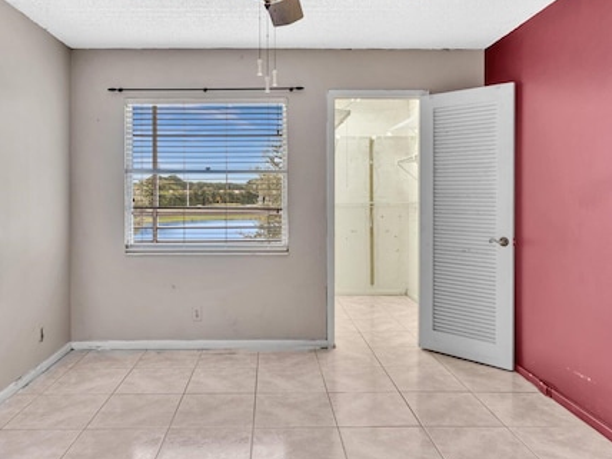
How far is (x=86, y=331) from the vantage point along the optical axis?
3.84 m

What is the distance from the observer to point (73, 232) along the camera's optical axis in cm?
379

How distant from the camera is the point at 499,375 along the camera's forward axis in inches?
137

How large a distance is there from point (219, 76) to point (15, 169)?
1.69 metres

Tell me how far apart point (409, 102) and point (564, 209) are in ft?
9.85

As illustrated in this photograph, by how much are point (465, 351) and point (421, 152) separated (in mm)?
1560

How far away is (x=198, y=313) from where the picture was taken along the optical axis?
12.8 ft

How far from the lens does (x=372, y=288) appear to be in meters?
6.27

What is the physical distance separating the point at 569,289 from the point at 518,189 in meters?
0.84

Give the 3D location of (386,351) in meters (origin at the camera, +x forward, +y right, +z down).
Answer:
(3.97, 0.64, 0.98)

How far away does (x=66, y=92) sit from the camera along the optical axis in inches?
145

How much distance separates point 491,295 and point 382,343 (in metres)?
1.02

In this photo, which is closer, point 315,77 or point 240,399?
point 240,399

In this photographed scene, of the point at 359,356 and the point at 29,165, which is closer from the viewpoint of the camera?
the point at 29,165

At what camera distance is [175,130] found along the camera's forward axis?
3.89 meters

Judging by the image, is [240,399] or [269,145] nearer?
[240,399]

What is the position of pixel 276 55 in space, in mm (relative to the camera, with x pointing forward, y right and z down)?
(3836, -245, -1411)

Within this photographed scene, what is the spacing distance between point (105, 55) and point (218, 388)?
274cm

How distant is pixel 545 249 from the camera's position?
3.24 metres

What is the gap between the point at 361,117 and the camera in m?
6.08

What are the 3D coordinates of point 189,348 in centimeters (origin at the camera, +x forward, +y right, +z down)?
(391, -96, 97)
